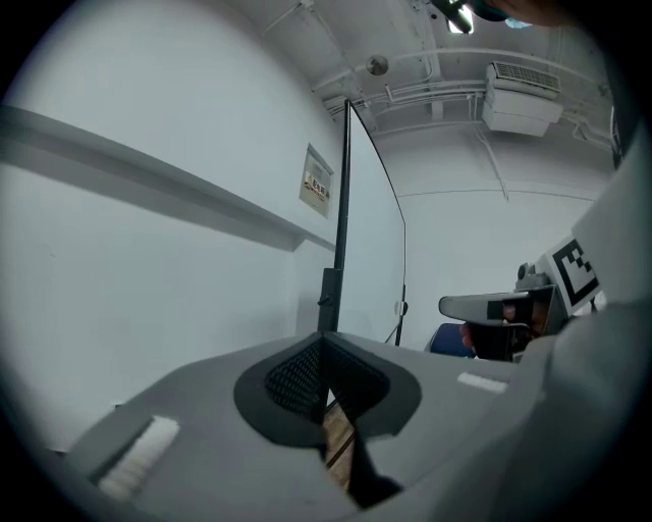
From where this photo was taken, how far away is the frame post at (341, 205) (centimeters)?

31

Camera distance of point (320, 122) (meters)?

1.31

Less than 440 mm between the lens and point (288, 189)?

No.

